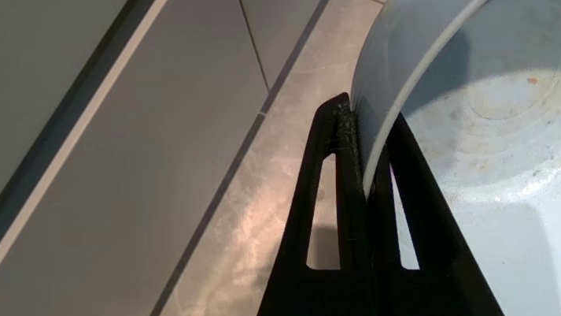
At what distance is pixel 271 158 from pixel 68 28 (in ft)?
1.52

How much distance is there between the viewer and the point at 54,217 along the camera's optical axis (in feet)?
1.03

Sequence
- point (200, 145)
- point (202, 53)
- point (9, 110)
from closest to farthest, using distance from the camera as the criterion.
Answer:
point (9, 110)
point (202, 53)
point (200, 145)

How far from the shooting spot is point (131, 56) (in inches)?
12.33

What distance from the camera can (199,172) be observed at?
0.52m

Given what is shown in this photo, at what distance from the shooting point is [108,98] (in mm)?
310

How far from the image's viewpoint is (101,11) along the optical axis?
273 mm

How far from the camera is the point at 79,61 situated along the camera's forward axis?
10.81 inches

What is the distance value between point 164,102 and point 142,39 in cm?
7.4

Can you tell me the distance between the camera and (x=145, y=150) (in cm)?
38.5

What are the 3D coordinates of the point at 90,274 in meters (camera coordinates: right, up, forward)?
(-0.140, -0.086, 0.390)

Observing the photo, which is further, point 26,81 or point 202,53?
point 202,53

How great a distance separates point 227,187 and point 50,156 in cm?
41.5

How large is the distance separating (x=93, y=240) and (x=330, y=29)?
0.51m

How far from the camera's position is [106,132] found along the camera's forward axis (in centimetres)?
32.6

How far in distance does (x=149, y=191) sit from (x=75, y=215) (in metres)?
0.09

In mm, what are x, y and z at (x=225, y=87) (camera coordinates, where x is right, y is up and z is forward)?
(-52, 66, 482)

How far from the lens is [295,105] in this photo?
72.5 centimetres

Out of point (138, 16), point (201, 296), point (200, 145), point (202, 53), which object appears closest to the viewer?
point (138, 16)

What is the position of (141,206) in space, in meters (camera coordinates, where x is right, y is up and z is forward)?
(-0.112, -0.039, 0.423)

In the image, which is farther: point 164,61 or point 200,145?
point 200,145

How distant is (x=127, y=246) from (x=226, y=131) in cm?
16.5
